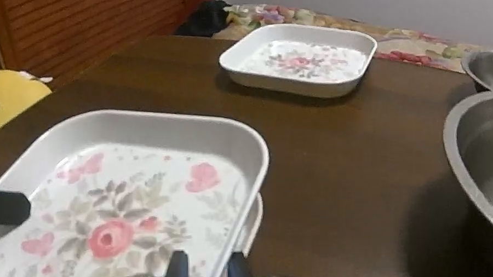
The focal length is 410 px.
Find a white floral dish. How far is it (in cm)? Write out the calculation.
Location: (320, 62)
Edges: (225, 50), (366, 68)
Span in the image = sqrt((366 - 225)^2 + (68 - 50)^2) = 142 px
Real span ≈ 15.6 cm
Distance from the camera = focal length * real span / span in the image = 410 * 15.6 / 142 = 45.0 cm
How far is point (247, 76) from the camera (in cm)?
38.9
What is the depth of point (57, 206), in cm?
20.4
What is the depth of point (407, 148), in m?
0.292
